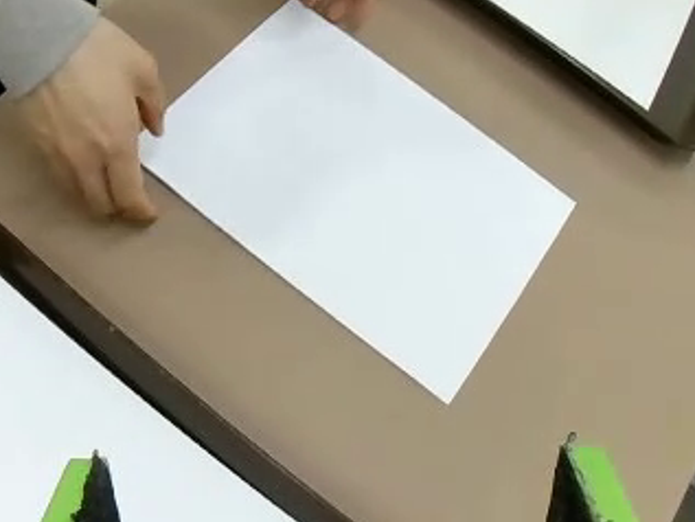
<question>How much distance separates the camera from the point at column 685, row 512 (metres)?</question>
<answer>0.687 metres</answer>
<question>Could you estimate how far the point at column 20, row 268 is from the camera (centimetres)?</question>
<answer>49.3 centimetres</answer>
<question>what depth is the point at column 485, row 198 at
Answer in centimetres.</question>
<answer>61.7 centimetres</answer>
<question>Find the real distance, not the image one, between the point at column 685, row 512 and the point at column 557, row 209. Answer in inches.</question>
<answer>12.9 inches</answer>
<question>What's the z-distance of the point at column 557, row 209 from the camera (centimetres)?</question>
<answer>63.0 centimetres</answer>
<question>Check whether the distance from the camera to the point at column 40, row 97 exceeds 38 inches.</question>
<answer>No</answer>
